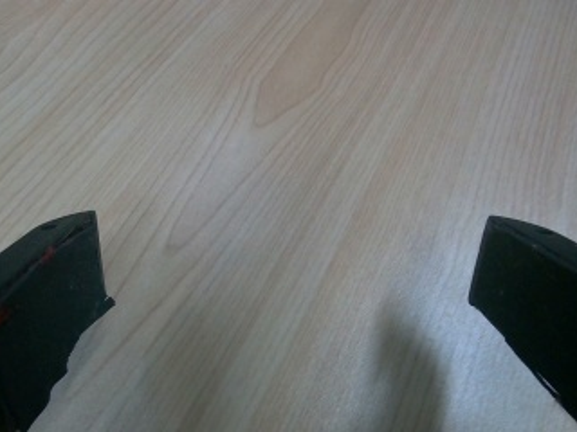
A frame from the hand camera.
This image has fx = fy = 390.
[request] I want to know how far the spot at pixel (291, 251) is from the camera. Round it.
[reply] 13 cm
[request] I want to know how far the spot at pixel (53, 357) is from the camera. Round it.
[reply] 7 cm
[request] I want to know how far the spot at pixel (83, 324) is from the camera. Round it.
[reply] 8 cm
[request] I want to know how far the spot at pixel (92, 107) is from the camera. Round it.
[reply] 15 cm
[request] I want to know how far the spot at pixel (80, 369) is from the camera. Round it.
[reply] 10 cm
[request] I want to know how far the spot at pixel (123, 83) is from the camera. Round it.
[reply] 16 cm
